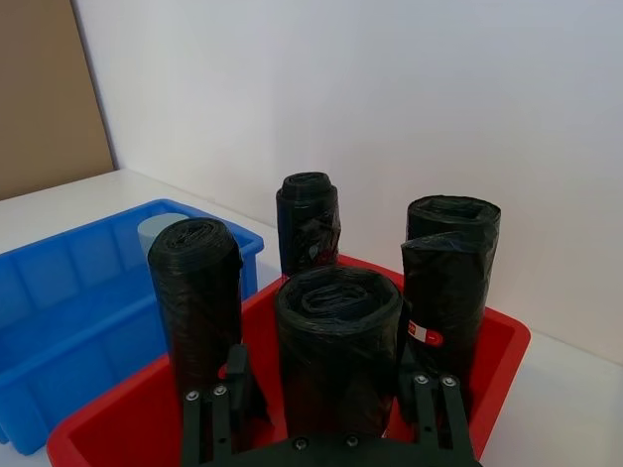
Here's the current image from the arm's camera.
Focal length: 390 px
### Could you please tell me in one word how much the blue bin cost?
Unknown

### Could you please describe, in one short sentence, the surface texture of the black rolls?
The black rolls have a shiny, wrinkled, plastic-looking surface.

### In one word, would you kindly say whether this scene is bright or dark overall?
Bright

### the depth at the surface at x=75, y=219? (Unit: cm) No need to be exact. Reply in plain English.
The surface at x=75, y=219 appears at a camera distance of 58 cm.

